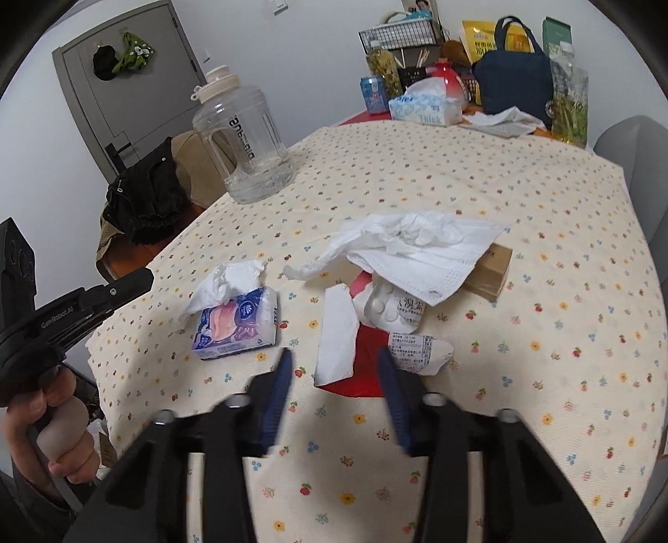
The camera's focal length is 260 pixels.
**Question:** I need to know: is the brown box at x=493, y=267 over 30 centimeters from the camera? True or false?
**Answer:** false

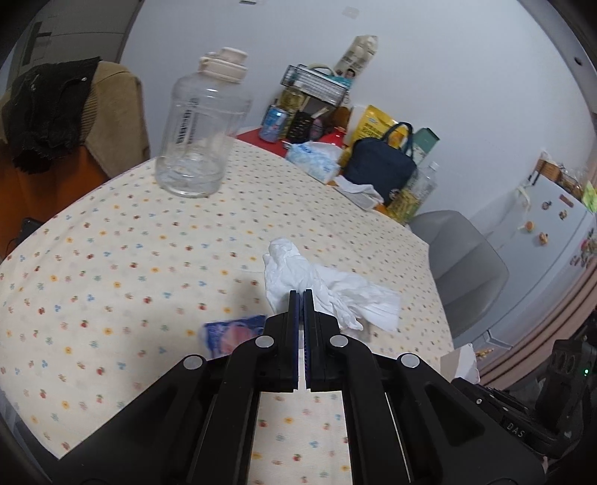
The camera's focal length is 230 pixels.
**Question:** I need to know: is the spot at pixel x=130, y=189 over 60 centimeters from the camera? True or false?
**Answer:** false

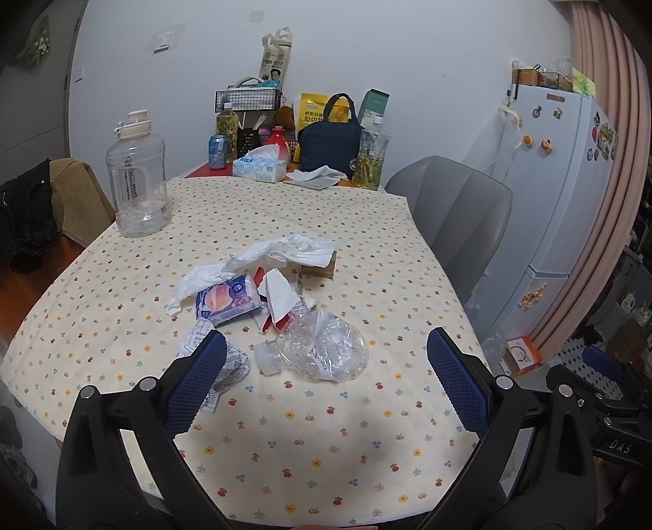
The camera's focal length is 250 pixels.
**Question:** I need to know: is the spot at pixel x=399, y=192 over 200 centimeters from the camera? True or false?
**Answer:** false

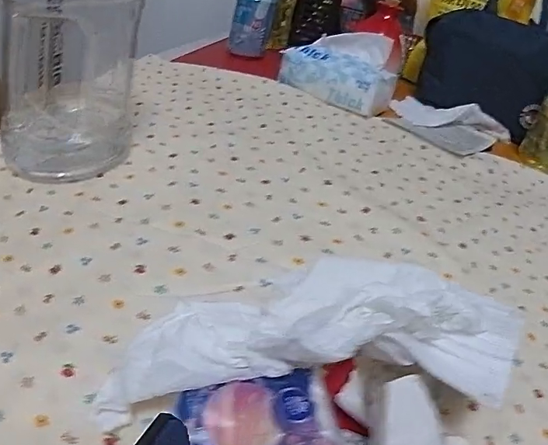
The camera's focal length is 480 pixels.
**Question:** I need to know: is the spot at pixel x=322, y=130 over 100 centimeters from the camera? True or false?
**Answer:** false

